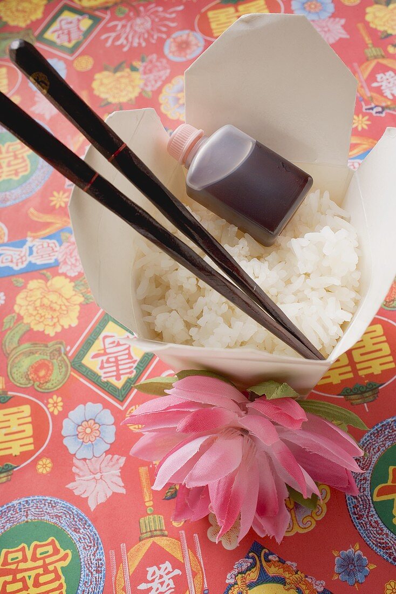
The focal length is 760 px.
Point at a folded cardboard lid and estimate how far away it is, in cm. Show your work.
Location: (275, 88)
Edges: (200, 55), (352, 122)
Size in the image = √((352 - 200)² + (122 - 55)²) = 166 px
Physical size ≈ 7.9 cm
Depth = focal length · physical size / size in the image = 760 · 7.9 / 166 = 36.2 cm
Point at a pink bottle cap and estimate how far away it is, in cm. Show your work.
Location: (183, 141)
Edges: (172, 156), (193, 126)
Size in the image = √((193 - 172)² + (156 - 126)²) = 37 px
Physical size ≈ 1.8 cm
Depth = focal length · physical size / size in the image = 760 · 1.8 / 37 = 37.0 cm
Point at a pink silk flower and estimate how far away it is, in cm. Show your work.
Location: (240, 453)
Edges: (124, 422), (352, 477)
Size in the image = √((352 - 124)² + (477 - 422)²) = 235 px
Physical size ≈ 10.5 cm
Depth = focal length · physical size / size in the image = 760 · 10.5 / 235 = 34.0 cm
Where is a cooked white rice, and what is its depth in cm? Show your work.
Location: (276, 269)
Edges: (142, 306), (356, 262)
Size in the image = √((356 - 142)² + (306 - 262)²) = 218 px
Physical size ≈ 10.4 cm
Depth = focal length · physical size / size in the image = 760 · 10.4 / 218 = 36.3 cm
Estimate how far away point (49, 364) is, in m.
0.444
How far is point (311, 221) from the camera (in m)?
0.379
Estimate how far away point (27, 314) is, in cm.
45.8
